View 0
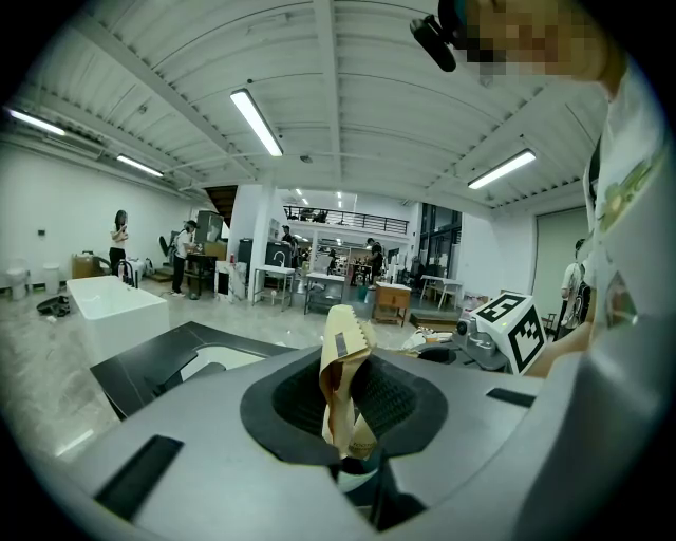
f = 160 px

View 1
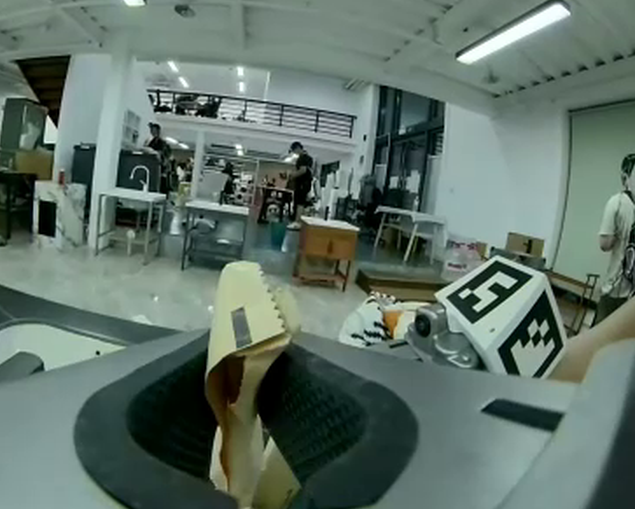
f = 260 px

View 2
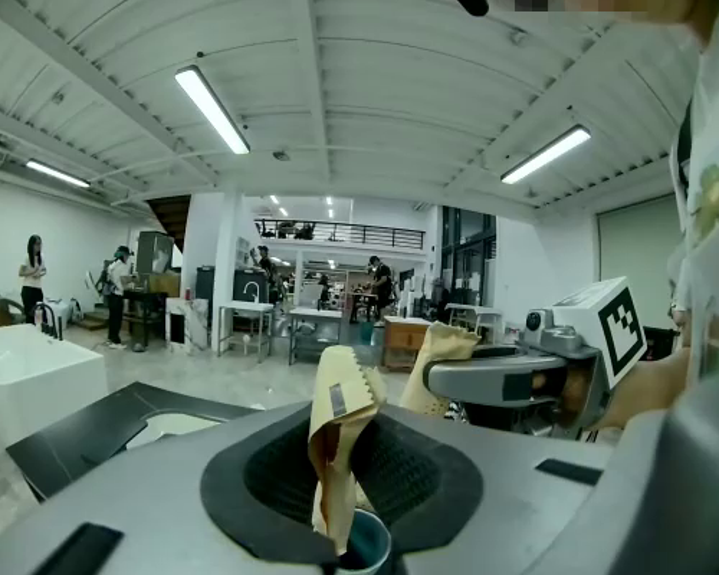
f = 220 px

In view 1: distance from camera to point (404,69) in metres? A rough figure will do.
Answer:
3.2 metres
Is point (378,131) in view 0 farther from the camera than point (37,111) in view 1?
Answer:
nope
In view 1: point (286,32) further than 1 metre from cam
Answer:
yep
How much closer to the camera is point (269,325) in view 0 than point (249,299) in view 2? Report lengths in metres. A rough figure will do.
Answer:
0.8 metres
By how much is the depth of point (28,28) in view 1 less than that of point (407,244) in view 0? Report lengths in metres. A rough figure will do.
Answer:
4.4 metres
